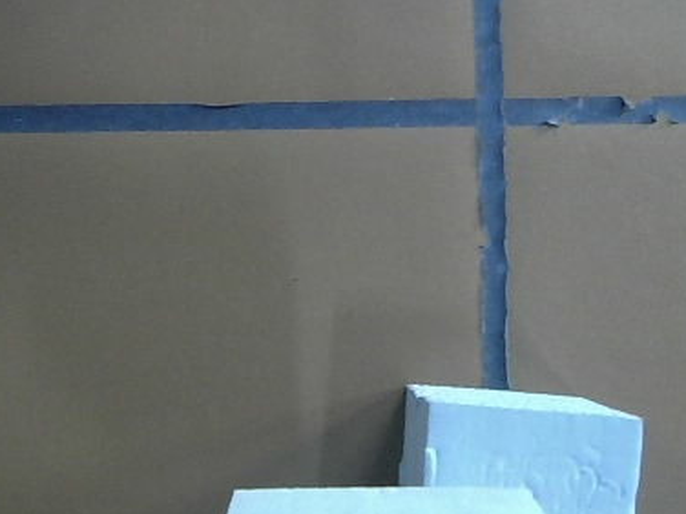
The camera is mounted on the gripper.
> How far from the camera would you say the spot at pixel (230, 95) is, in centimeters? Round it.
30
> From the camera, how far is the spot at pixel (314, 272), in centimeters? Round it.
29
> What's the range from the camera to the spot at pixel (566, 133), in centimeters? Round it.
30
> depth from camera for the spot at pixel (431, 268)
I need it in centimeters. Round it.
29
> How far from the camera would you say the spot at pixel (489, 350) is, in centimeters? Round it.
29
